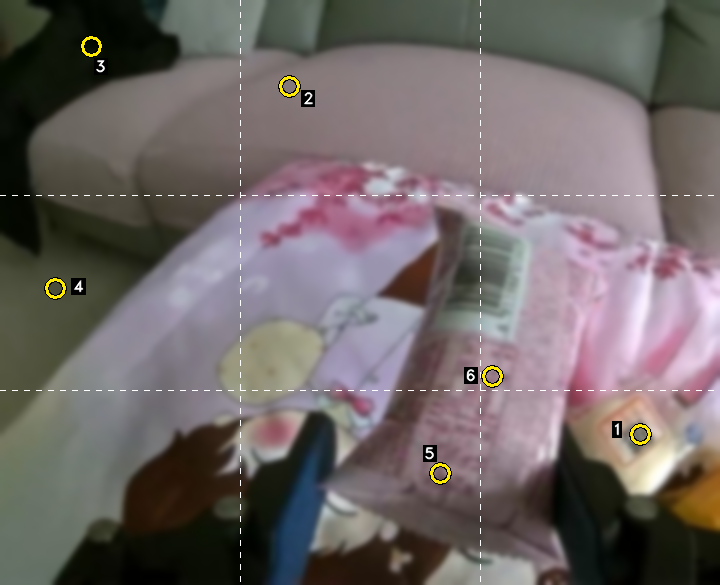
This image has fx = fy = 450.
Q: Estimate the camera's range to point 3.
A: ~903 mm
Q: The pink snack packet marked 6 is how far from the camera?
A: ~96 mm
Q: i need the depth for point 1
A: ~161 mm
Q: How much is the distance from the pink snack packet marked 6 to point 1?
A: ~120 mm
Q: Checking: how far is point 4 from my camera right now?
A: ~1008 mm
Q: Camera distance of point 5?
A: ~88 mm
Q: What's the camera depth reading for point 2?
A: ~686 mm
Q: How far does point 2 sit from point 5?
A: ~722 mm
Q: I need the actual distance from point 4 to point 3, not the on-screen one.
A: ~641 mm
